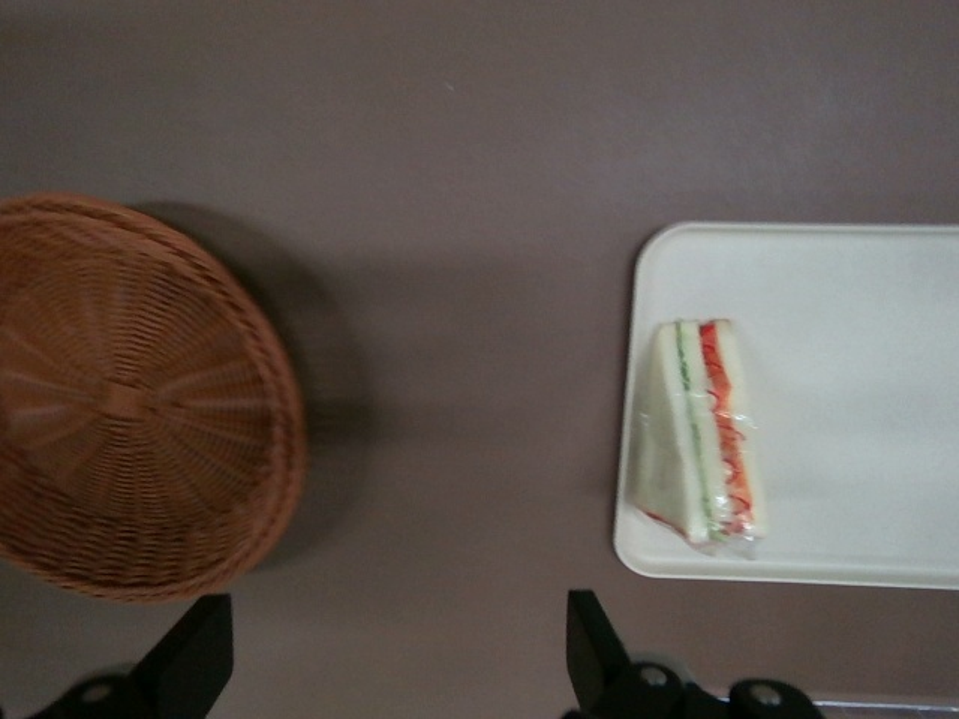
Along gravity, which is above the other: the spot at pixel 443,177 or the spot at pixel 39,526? It's the spot at pixel 39,526.
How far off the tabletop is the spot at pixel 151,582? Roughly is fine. Its height is 5 centimetres.
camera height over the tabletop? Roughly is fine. The camera is at 40 centimetres.
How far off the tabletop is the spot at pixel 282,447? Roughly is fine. It's 5 centimetres up.
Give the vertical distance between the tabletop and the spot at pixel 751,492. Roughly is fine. It's 9 centimetres up.
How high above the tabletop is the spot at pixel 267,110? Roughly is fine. It's 0 centimetres up.
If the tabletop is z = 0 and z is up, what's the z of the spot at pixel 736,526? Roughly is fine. Its height is 10 centimetres.
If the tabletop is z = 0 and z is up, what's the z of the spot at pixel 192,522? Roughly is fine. It's 2 centimetres up.
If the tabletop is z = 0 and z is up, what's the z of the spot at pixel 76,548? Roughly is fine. Its height is 3 centimetres.
